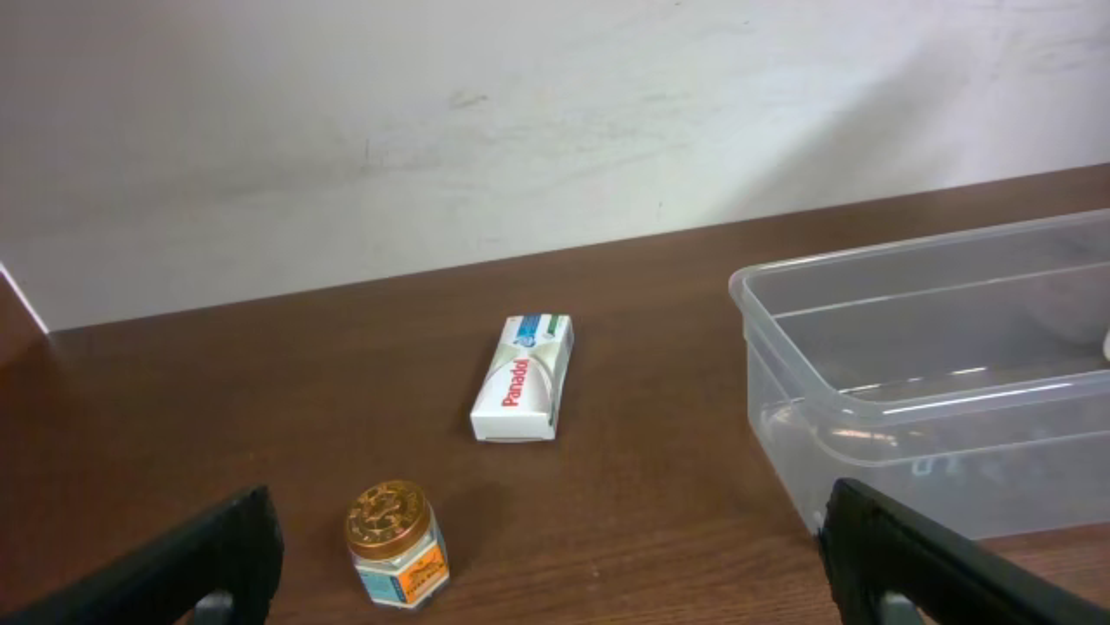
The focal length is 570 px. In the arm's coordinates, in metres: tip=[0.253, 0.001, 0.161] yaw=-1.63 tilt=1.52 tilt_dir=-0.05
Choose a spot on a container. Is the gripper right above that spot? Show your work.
Container: at (930, 372)
Going straight down, the gripper lands: below the image
Gap right in the image ≈ 0.215 m
Gap up in the image ≈ 0.222 m
Image right, in the arm's axes = (cos(yaw), sin(yaw)) = (cos(-1.63), sin(-1.63)) = (-0.059, -0.998)
Image up, in the arm's axes = (-sin(yaw), cos(yaw)) = (0.998, -0.059)
Move = gap right · image right + gap up · image up = 0.215 · (-0.059, -0.998) + 0.222 · (0.998, -0.059) = (0.209, -0.228) m
New position = tip + move = (0.253, 0.001) + (0.209, -0.228) = (0.462, -0.227) m
Length of the move = √(0.209² + (-0.228)²) = 0.309 m
Lined up (within 0.02 m)? 0.309 ≥ 0.02, so no
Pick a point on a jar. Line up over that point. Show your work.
Jar: at (394, 540)
Going straight down, the gripper lands: below the image
Gap right in the image ≈ -0.087 m
Gap up in the image ≈ 0.100 m
Image right, in the arm's axes = (cos(yaw), sin(yaw)) = (cos(-1.63), sin(-1.63)) = (-0.059, -0.998)
Image up, in the arm's axes = (-sin(yaw), cos(yaw)) = (0.998, -0.059)
Move = gap right · image right + gap up · image up = -0.087 · (-0.059, -0.998) + 0.100 · (0.998, -0.059) = (0.105, 0.081) m
New position = tip + move = (0.253, 0.001) + (0.105, 0.081) = (0.358, 0.082) m
Length of the move = √(0.105² + 0.081²) = 0.133 m
Already lined up (within 0.02 m)? 0.133 ≥ 0.02, so no
